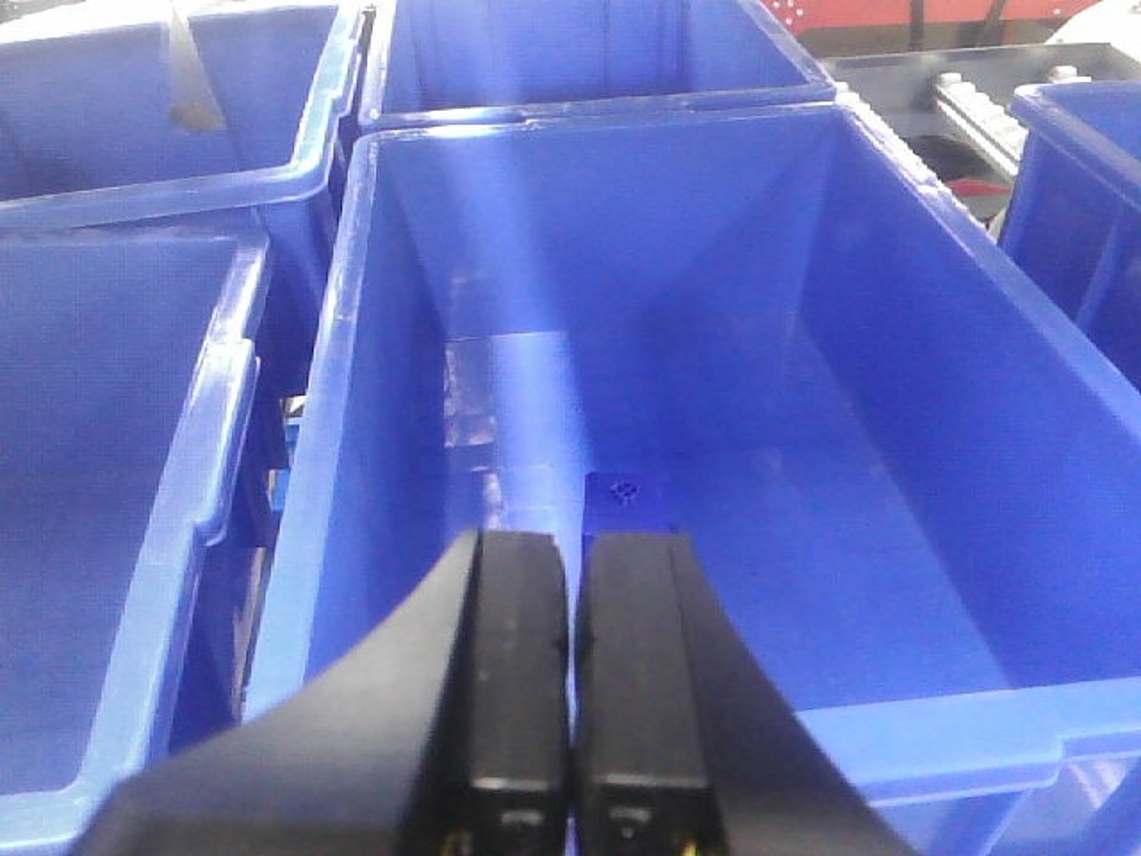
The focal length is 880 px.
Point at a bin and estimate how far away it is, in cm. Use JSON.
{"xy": [469, 61], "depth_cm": 102.3}
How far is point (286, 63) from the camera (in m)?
0.774
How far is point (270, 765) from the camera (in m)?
0.066
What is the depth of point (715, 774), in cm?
7.3
